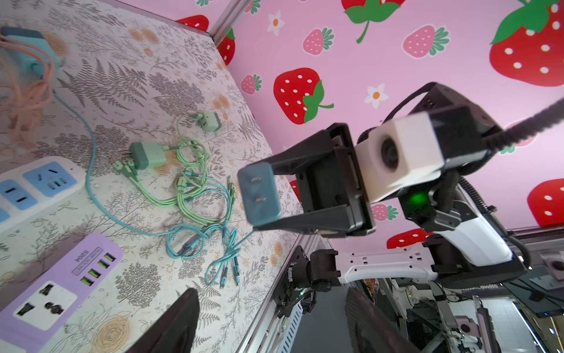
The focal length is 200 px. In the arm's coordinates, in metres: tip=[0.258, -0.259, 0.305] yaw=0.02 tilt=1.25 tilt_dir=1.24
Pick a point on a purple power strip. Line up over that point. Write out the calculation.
Purple power strip: pixel (44, 306)
Spot straight below the gripper: (107, 327)
Gap right in the image ~ -0.071 m
Gap up in the image ~ 0.013 m
Image right, in the arm's axes = (cos(yaw), sin(yaw)) = (cos(0.02), sin(0.02)) = (1.000, 0.020)
Image up, in the arm's axes = (-sin(yaw), cos(yaw)) = (-0.020, 1.000)
Move = gap right * image right + gap up * image up = -0.071 * (1.000, 0.020) + 0.013 * (-0.020, 1.000) = (-0.071, 0.012) m
New position = tip + move = (0.258, -0.259) + (-0.071, 0.012) = (0.187, -0.247) m
Length of the move = sqrt((-0.071)**2 + 0.012**2) = 0.072 m
Already lined up (within 0.02 m)? 0.072 >= 0.02, so no
